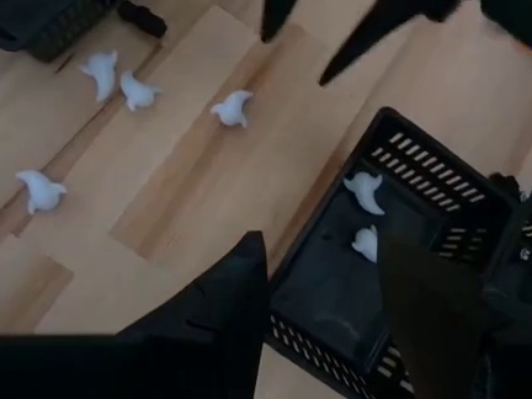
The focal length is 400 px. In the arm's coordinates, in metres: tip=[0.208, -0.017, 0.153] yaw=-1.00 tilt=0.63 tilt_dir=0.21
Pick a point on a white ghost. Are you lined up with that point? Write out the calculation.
White ghost: at (46, 191)
Going straight down, the gripper lands at: (247, 265)
Gap right in the image ≈ -0.125 m
Gap up in the image ≈ 0.042 m
Image right, in the arm's axes = (cos(yaw), sin(yaw)) = (cos(-1.00), sin(-1.00)) = (0.540, -0.841)
Image up, in the arm's axes = (-sin(yaw), cos(yaw)) = (0.841, 0.540)
Move = gap right × image right + gap up × image up = -0.125 × (0.540, -0.841) + 0.042 × (0.841, 0.540) = (-0.032, 0.128) m
New position = tip + move = (0.208, -0.017) + (-0.032, 0.128) = (0.176, 0.111) m
Distance to move = √((-0.032)² + 0.128²) = 0.132 m
Lined up (within 0.02 m)? 0.132 ≥ 0.02, so no
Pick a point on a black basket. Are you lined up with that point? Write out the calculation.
Black basket: at (447, 208)
Going straight down, the gripper lands at: (247, 265)
Gap right in the image ≈ 0.142 m
Gap up in the image ≈ 0.040 m
Image right, in the arm's axes = (cos(yaw), sin(yaw)) = (cos(-1.00), sin(-1.00)) = (0.540, -0.841)
Image up, in the arm's axes = (-sin(yaw), cos(yaw)) = (0.841, 0.540)
Move = gap right × image right + gap up × image up = 0.142 × (0.540, -0.841) + 0.040 × (0.841, 0.540) = (0.110, -0.098) m
New position = tip + move = (0.208, -0.017) + (0.110, -0.098) = (0.318, -0.115) m
Distance to move = √(0.110² + (-0.098)²) = 0.147 m
Lined up (within 0.02 m)? 0.147 ≥ 0.02, so no
